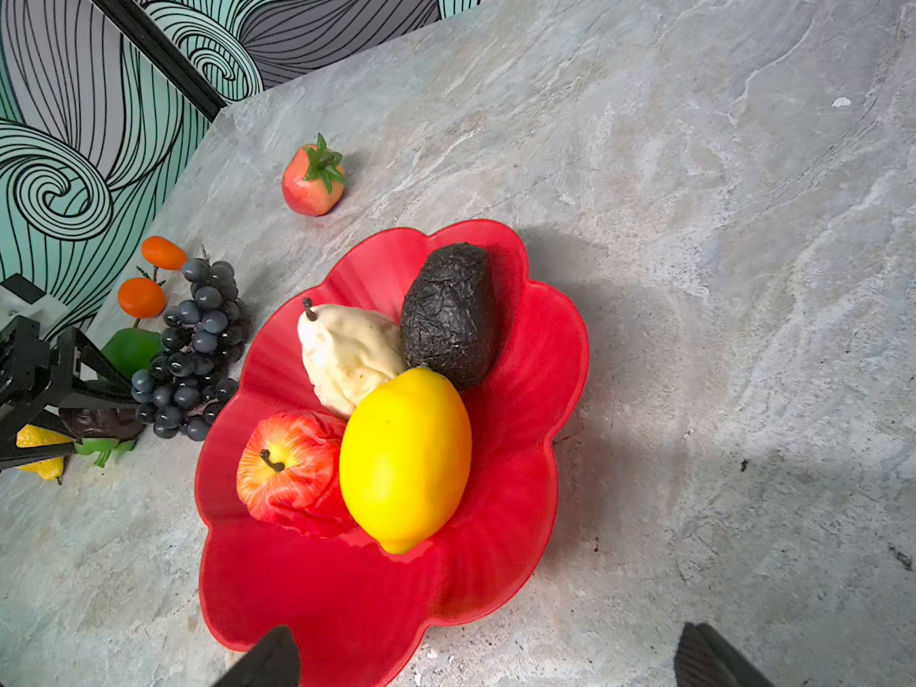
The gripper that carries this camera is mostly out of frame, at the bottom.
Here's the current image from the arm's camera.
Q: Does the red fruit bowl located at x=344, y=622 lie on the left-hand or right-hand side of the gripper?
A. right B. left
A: B. left
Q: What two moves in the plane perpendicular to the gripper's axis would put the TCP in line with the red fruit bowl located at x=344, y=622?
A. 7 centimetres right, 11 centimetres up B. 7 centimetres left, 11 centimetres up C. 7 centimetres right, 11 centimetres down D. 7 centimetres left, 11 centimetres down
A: D. 7 centimetres left, 11 centimetres down
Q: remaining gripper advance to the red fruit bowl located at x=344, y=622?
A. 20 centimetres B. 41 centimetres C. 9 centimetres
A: C. 9 centimetres
